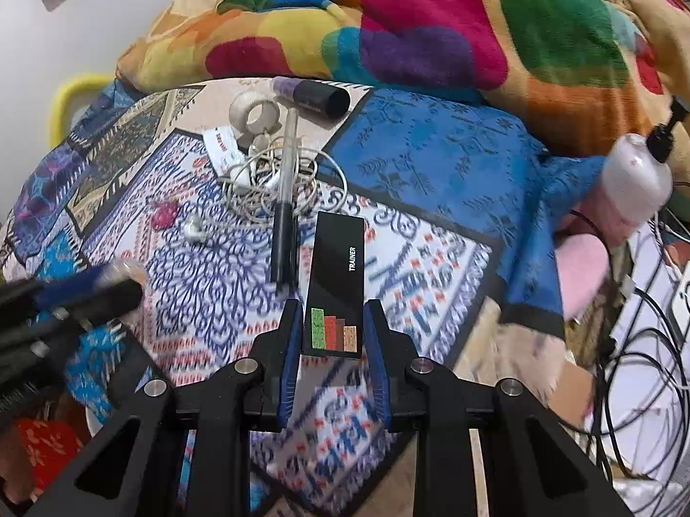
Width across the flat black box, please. 2.5 centimeters
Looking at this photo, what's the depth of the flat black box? 13.4 centimeters
